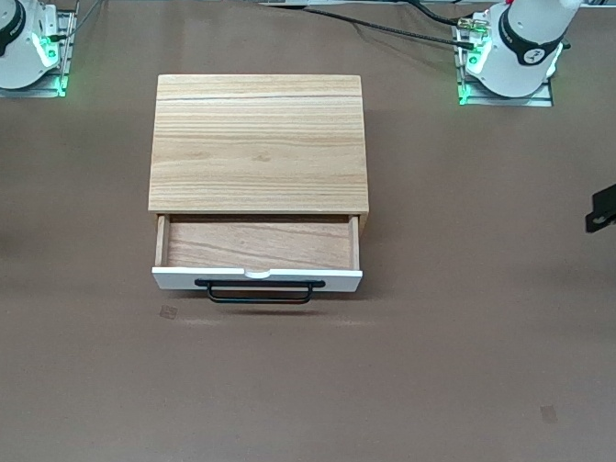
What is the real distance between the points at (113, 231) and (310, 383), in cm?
48.0
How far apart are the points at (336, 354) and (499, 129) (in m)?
0.592
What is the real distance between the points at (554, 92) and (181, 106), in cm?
80.9
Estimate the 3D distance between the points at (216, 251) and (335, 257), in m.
0.201
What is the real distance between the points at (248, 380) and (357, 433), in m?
0.211
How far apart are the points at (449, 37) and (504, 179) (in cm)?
36.0
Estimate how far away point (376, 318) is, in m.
1.106
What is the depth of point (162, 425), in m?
1.043
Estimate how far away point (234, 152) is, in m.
0.971
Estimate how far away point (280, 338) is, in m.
1.096
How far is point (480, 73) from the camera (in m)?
1.263
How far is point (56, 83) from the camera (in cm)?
128.3
